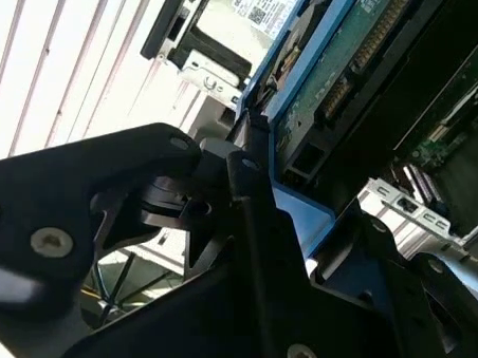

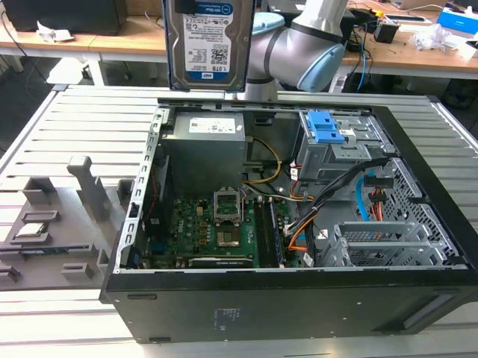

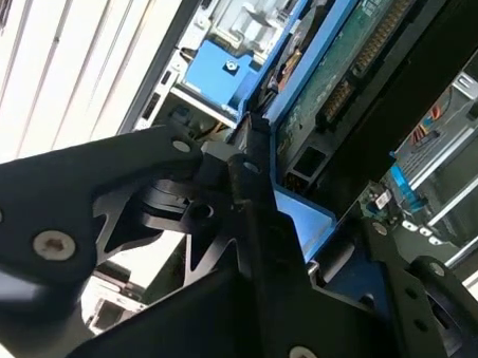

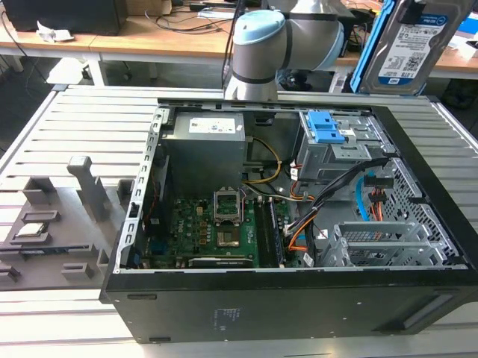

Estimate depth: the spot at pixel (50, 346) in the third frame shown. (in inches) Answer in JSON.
{"estimate_in": 2.5}
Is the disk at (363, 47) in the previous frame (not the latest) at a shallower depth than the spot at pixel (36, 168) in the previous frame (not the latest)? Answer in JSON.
{"estimate": false}
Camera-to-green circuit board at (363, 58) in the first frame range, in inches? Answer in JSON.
{"estimate_in": 4.5}
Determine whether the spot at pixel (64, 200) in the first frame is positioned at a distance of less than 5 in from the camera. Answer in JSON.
{"estimate": true}
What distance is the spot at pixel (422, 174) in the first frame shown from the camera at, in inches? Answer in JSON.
{"estimate_in": 19.4}
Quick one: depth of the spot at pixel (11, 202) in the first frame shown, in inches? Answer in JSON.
{"estimate_in": 2.9}
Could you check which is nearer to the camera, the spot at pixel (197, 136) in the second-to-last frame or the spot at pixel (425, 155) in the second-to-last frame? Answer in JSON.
{"estimate": "spot at pixel (425, 155) in the second-to-last frame"}
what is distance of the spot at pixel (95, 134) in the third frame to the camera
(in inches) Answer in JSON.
{"estimate_in": 22.4}
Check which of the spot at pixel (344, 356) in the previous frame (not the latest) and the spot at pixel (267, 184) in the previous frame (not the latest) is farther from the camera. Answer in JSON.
{"estimate": "spot at pixel (267, 184) in the previous frame (not the latest)"}
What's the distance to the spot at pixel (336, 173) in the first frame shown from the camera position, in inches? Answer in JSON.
{"estimate_in": 5.0}
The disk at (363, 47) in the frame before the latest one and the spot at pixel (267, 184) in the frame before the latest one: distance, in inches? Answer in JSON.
{"estimate_in": 1.8}
